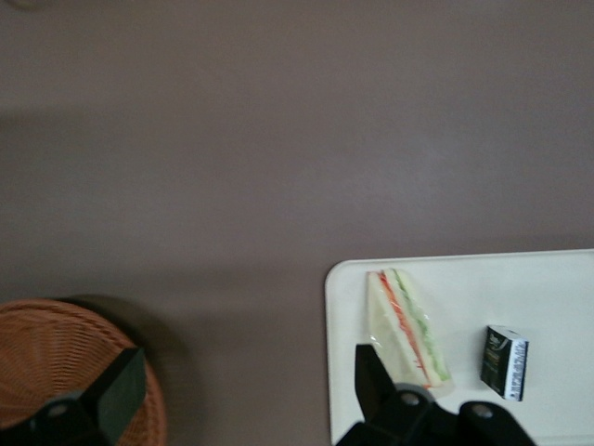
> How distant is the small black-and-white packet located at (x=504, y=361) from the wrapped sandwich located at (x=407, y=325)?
11 centimeters
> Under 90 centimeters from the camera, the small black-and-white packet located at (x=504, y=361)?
yes
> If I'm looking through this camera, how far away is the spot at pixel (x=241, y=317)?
46 centimeters
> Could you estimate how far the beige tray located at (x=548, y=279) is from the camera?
46 centimeters
